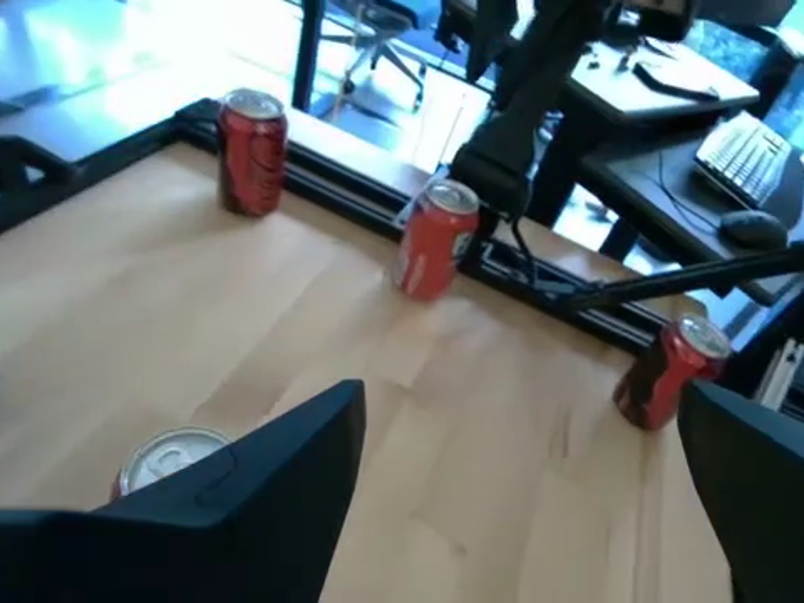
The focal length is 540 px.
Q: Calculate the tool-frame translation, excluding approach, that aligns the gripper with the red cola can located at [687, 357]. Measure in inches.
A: right 7.5 / down 6.2
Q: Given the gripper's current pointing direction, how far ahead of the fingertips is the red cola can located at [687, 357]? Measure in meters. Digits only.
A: 0.357
